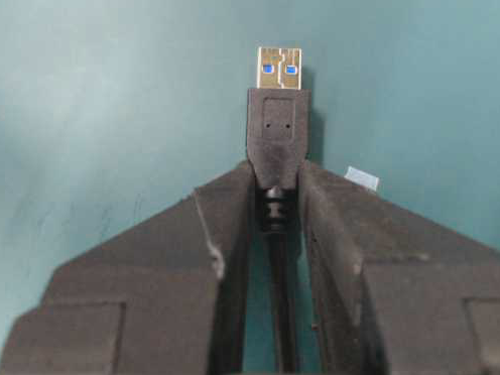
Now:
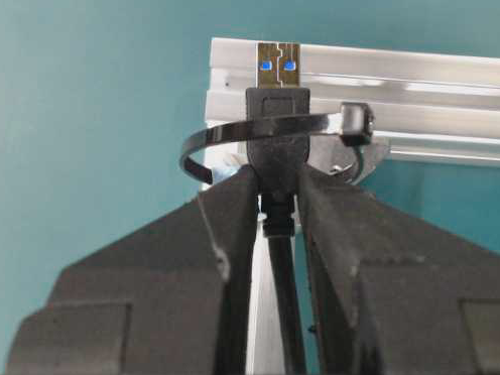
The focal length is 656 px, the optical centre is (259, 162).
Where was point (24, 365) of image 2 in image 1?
on the gripper
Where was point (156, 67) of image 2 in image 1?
out of view
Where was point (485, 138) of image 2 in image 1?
out of view
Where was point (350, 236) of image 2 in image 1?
on the gripper
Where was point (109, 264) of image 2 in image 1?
on the gripper
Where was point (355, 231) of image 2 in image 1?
on the gripper
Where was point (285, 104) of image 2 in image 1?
moved
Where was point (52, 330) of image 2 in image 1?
on the gripper
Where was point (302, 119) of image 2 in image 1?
moved
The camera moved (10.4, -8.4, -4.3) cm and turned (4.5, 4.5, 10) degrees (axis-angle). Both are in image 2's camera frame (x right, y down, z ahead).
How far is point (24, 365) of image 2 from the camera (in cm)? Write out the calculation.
In image 1: it moves with the camera, so can't triangulate
Depth by eye ≈ 6.5 cm
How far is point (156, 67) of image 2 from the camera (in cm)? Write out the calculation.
In image 1: out of view, so can't triangulate
Depth by eye ≈ 22.8 cm
